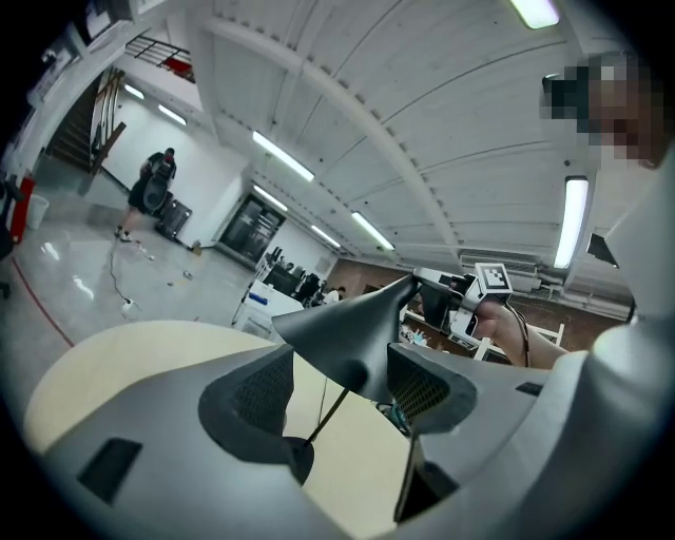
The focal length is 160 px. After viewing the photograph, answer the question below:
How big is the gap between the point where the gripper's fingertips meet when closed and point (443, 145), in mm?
2050

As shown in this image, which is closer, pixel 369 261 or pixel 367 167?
pixel 367 167

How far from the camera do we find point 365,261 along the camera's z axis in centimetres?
522.5

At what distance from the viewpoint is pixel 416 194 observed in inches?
73.63

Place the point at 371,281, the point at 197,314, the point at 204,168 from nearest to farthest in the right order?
the point at 197,314
the point at 204,168
the point at 371,281

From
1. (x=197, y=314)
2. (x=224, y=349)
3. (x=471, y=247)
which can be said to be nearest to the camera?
(x=224, y=349)

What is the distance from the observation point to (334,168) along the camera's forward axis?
8.249 ft

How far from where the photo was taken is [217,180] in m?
2.95

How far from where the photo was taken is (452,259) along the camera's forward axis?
298.8 centimetres

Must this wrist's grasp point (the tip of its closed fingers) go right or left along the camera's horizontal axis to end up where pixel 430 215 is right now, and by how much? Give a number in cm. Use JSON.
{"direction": "right", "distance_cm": 135.2}

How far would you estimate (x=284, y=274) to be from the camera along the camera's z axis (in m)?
2.46

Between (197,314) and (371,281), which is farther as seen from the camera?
(371,281)

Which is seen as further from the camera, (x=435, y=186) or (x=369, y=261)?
(x=369, y=261)

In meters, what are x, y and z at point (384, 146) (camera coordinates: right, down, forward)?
(0.524, -1.369, 1.469)

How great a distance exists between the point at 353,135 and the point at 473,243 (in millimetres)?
2508

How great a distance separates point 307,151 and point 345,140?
887 mm

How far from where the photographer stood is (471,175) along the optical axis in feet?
4.26

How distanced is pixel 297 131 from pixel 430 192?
2.22 meters

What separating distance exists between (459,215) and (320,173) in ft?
8.45

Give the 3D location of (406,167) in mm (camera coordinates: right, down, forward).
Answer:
(833, -1227, 1632)

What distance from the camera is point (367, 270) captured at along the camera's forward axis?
198.33 inches

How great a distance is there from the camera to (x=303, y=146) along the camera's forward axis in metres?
2.30

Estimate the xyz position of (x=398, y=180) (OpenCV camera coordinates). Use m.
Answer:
(0.889, -1.290, 2.065)

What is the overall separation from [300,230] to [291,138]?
2.83m

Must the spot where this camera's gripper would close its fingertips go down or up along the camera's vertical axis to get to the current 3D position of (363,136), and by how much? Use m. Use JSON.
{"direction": "up", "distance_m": 1.729}

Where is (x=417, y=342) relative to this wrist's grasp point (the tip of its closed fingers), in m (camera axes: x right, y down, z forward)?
(1.411, 1.248, 2.398)

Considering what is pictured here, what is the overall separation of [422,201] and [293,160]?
79.10 inches
